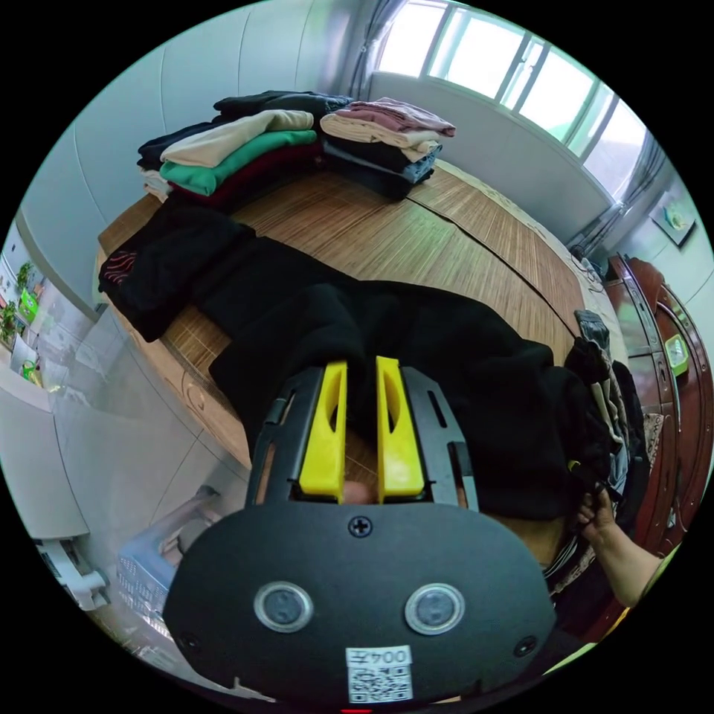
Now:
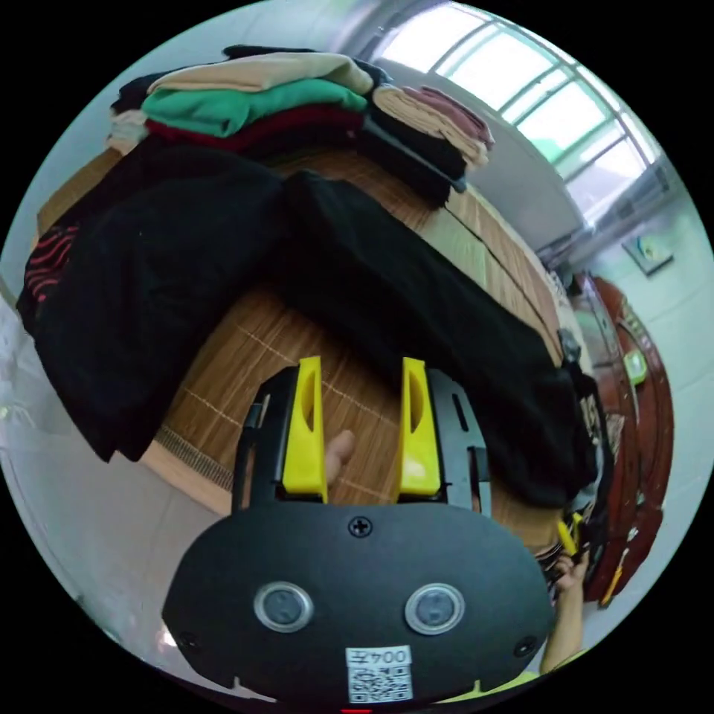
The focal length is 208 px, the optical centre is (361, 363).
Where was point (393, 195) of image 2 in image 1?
[345, 200]
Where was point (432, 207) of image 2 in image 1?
[390, 201]
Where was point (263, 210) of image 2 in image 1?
[212, 238]
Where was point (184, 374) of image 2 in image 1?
[177, 314]
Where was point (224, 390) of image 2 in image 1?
[190, 321]
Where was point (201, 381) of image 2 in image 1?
[183, 317]
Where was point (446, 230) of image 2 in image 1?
[398, 216]
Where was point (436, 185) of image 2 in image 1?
[388, 181]
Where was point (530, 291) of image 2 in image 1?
[528, 267]
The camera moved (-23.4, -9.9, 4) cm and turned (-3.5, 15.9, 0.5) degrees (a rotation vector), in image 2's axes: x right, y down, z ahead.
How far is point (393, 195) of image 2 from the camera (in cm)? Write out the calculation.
In image 1: (345, 200)
Lens distortion: too large to triangulate
Depth ≈ 35.9 cm
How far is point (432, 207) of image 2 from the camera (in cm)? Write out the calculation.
In image 1: (390, 201)
Lens distortion: too large to triangulate
Depth ≈ 42.7 cm
